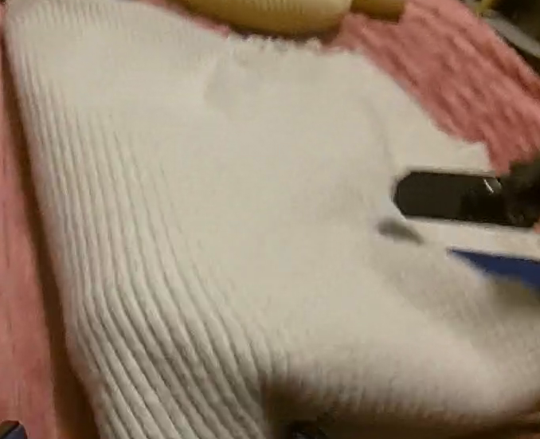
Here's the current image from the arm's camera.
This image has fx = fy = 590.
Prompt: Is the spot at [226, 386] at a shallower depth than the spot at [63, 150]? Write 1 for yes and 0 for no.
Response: 1

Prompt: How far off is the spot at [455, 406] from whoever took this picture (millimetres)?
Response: 175

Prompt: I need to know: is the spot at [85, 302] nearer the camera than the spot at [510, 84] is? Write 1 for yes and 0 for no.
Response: 1

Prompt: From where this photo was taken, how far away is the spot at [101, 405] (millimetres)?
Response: 131

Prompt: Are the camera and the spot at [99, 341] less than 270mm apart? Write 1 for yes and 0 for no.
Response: 1

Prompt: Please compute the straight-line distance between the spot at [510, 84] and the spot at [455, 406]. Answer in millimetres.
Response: 459

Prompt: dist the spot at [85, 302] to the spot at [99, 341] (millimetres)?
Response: 15

